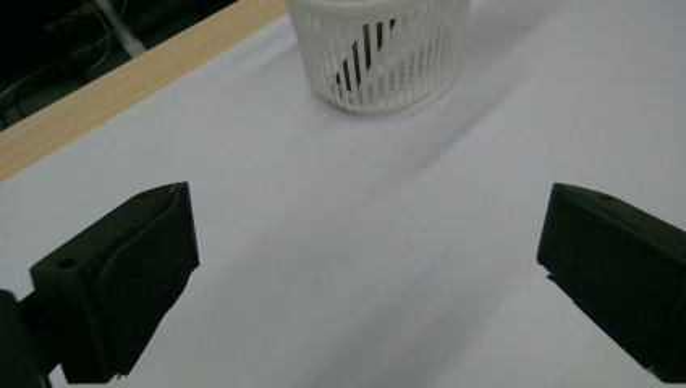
What's the z-distance of the surface at <337, 285> from the camera, in centimetres?
Answer: 19.5
Along the camera's depth axis, how much farther is the surface at <470, 41> than the surface at <114, 306>, in centimetres?
Answer: 23.4
What depth would a depth sensor at the camera report for the surface at <669, 285>, in centimetres?
Answer: 6.1
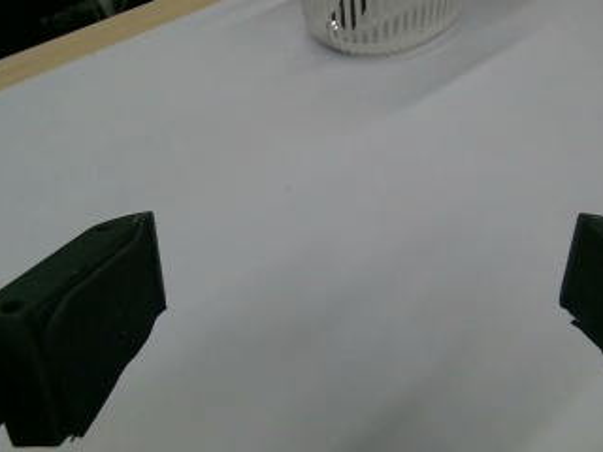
What's the z-distance of the surface at <198, 119> from the camera, in centimetres?
Answer: 27.1
Along the camera's depth axis, how much farther is the surface at <262, 104> than the surface at <375, 332>, in centimetres?
Answer: 10.2
What depth would a depth sensor at the camera report for the surface at <323, 242>, in centimetres?
Answer: 20.1
